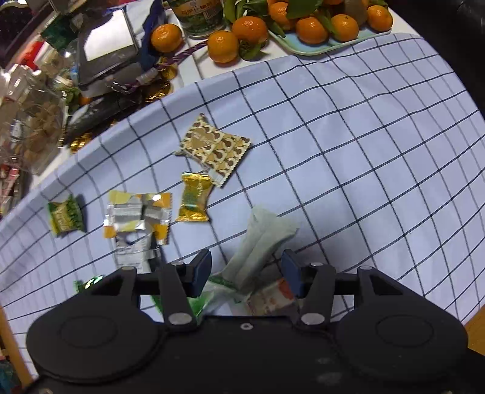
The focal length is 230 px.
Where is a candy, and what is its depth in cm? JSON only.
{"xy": [197, 185], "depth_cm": 20.4}
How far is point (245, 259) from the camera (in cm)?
18.0
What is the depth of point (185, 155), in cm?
22.1
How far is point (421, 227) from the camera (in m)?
0.17
